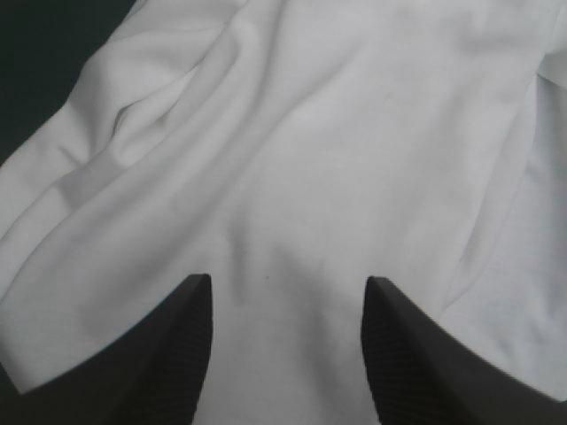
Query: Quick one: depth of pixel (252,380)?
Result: 19 centimeters
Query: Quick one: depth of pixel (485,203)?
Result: 20 centimeters
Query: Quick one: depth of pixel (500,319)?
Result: 20 centimeters
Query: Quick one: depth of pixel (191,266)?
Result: 20 centimeters
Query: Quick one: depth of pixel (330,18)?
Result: 21 centimeters
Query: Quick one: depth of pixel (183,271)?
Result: 19 centimeters
